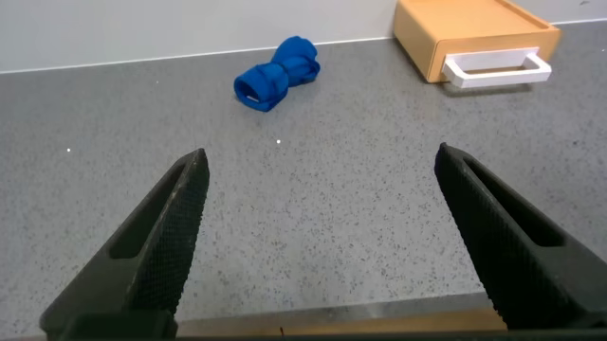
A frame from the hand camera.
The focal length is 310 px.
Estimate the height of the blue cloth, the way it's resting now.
5.7 cm.
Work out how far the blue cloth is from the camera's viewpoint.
52.1 cm.
